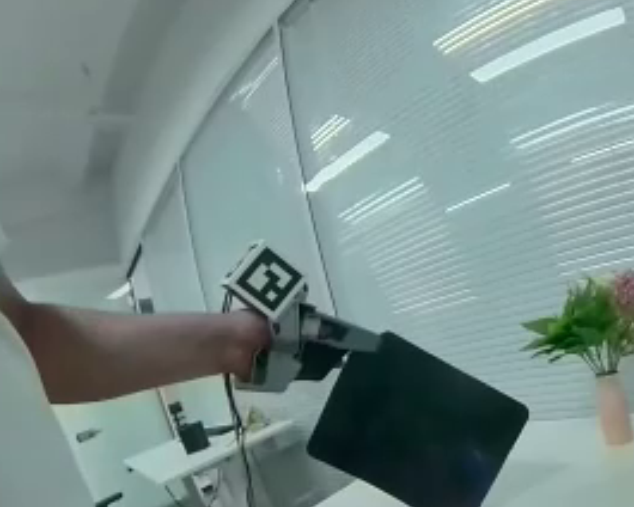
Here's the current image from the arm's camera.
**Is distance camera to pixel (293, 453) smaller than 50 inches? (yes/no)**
No

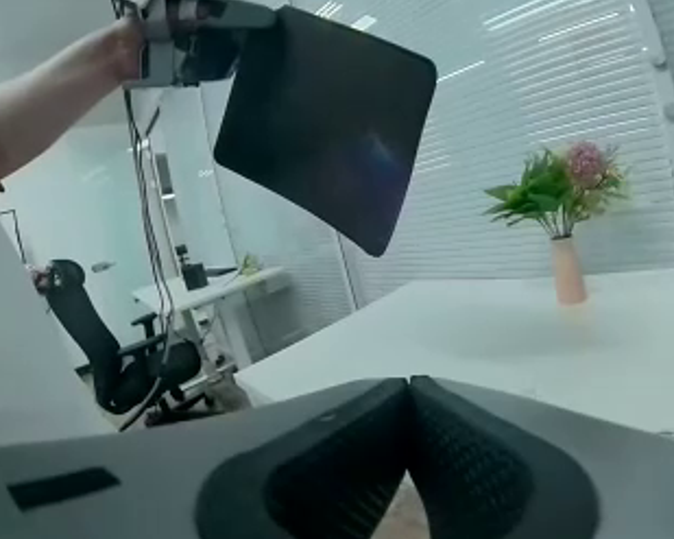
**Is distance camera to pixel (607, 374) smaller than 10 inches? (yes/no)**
No

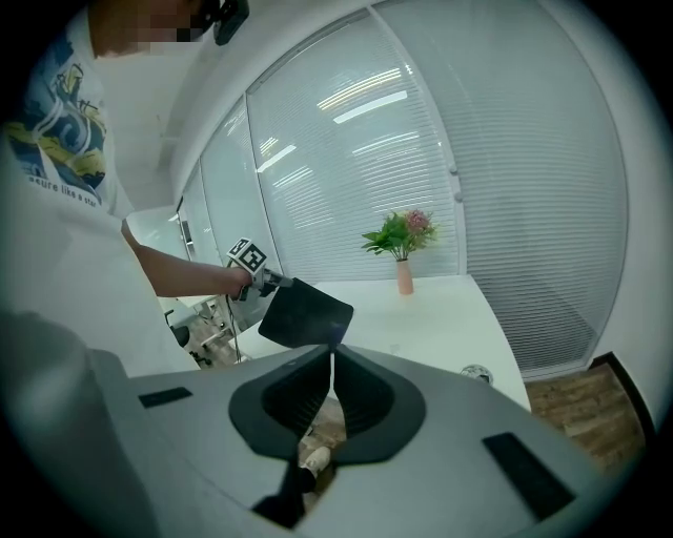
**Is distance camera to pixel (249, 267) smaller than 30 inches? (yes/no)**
Yes

